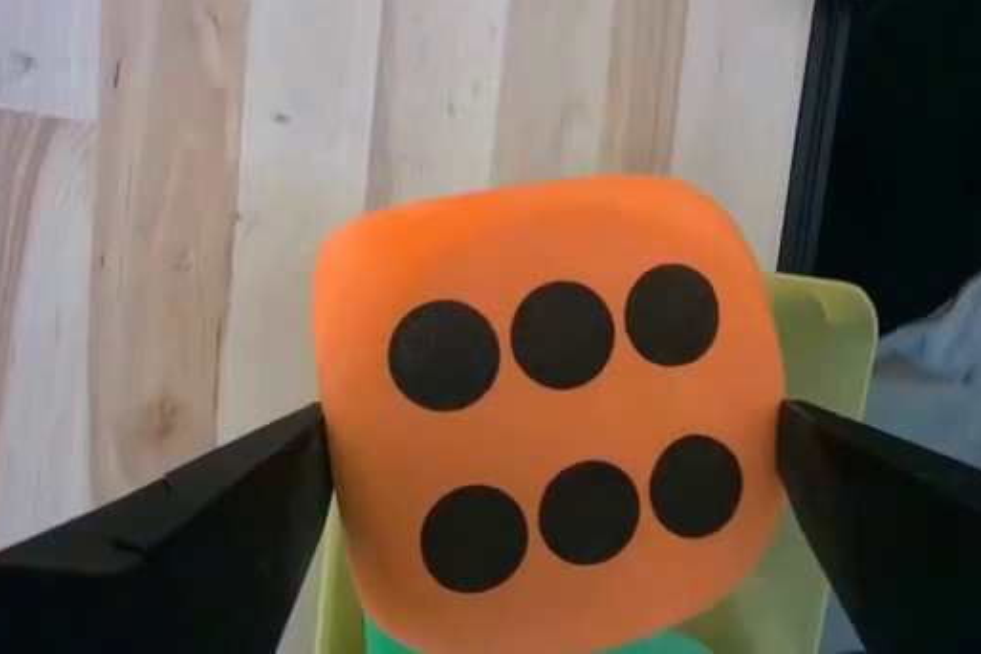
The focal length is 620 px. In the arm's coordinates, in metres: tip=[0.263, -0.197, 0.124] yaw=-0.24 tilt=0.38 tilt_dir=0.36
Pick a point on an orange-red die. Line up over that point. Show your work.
Orange-red die: pixel (547, 406)
Going straight down, the gripper lands at: (561, 423)
Gap right in the image ≈ -0.008 m
Gap up in the image ≈ 0.007 m
Image right, in the arm's axes = (cos(yaw), sin(yaw)) = (cos(-0.24), sin(-0.24)) = (0.971, -0.238)
Image up, in the arm's axes = (-sin(yaw), cos(yaw)) = (0.238, 0.971)
Move = gap right × image right + gap up × image up = -0.008 × (0.971, -0.238) + 0.007 × (0.238, 0.971) = (-0.006, 0.009) m
Target = tip + move = (0.263, -0.197) + (-0.006, 0.009) = (0.257, -0.188) m
Distance to move = √((-0.006)² + 0.009²) = 0.011 m
Already lined up (within 0.02 m)? 0.011 < 0.02, so yes
